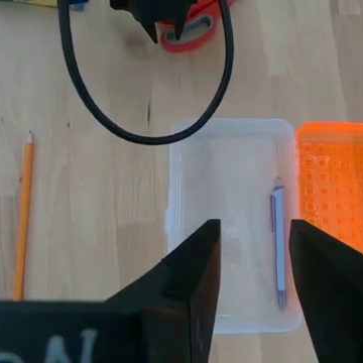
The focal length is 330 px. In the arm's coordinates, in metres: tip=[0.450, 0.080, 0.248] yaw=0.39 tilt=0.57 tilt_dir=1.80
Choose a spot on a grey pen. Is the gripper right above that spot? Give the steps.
Grey pen: at (280, 242)
Going straight down, the gripper lands at: (206, 246)
Error right in the image ≈ 0.080 m
Error up in the image ≈ 0.004 m
Image right, in the arm's axes = (cos(yaw), sin(yaw)) = (cos(0.39), sin(0.39)) = (0.925, 0.380)
Image up, in the arm's axes = (-sin(yaw), cos(yaw)) = (-0.380, 0.925)
Move = error right × image right + error up × image up = 0.080 × (0.925, 0.380) + 0.004 × (-0.380, 0.925) = (0.072, 0.034) m
Target = tip + move = (0.450, 0.080) + (0.072, 0.034) = (0.522, 0.114) m
Distance to move = √(0.072² + 0.034²) = 0.080 m
Lined up (within 0.02 m)? 0.080 ≥ 0.02, so no
